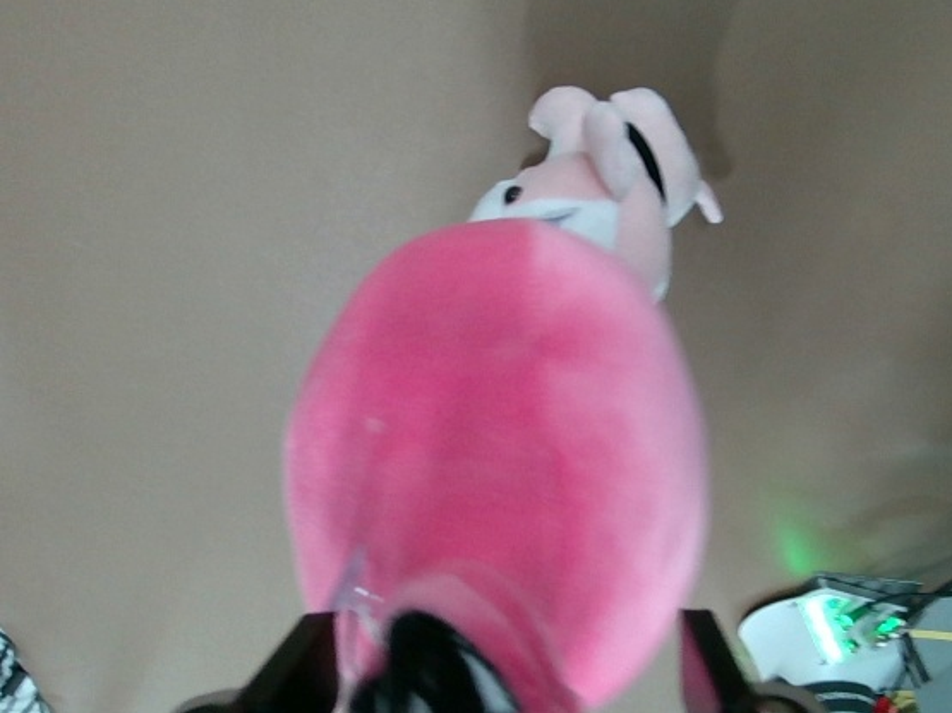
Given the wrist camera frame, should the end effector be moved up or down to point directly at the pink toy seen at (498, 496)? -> up
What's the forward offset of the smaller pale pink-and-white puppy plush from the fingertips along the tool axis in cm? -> 18.6 centimetres
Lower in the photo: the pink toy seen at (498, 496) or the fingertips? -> the fingertips
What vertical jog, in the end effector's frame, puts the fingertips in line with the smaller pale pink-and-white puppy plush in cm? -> 14.2 centimetres up
